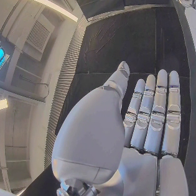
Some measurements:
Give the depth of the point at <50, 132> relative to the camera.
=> 121.3 centimetres
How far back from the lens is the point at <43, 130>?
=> 132.9 centimetres
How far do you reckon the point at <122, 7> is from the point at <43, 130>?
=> 204.0 centimetres
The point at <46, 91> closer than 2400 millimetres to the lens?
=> yes
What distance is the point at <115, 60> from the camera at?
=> 80.0 centimetres
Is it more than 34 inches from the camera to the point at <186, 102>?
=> no
